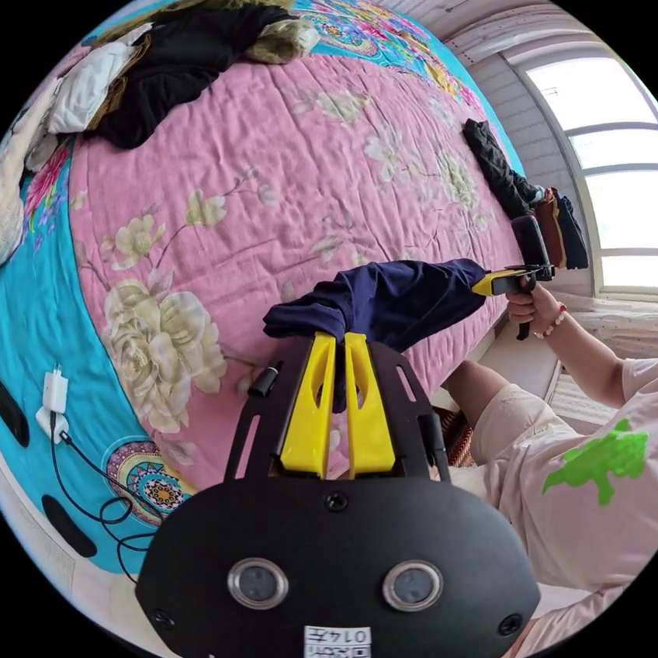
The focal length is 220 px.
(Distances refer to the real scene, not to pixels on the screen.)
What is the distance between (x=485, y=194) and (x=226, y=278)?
791mm

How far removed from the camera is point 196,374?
237 millimetres

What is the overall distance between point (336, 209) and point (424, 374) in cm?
34.9

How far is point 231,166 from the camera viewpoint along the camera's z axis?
0.238 metres

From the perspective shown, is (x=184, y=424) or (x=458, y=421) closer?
(x=184, y=424)

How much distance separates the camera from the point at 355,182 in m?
0.322

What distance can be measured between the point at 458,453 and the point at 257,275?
31.79 inches

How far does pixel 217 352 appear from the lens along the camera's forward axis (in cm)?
25.0

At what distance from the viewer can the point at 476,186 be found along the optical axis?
49.5 centimetres

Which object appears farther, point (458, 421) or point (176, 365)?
point (458, 421)

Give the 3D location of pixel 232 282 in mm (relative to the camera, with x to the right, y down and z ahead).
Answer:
(-123, -59, 260)

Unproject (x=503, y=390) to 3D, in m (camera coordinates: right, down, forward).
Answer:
(0.515, 0.184, 0.499)

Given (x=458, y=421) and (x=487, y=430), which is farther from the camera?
(x=458, y=421)

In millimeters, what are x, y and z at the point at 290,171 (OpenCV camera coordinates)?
(-61, -233, 274)

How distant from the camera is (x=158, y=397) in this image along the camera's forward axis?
218 millimetres

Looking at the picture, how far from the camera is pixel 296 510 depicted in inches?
1.70

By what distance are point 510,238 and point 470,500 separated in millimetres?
932

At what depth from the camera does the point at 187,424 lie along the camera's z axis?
9.01 inches

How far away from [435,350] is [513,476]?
1.166 ft

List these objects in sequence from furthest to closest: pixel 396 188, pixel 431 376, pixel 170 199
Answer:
pixel 431 376 → pixel 396 188 → pixel 170 199

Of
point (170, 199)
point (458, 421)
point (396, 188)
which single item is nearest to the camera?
point (170, 199)

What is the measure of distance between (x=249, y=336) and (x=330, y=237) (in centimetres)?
18.1

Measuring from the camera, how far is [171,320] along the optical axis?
23.1 centimetres
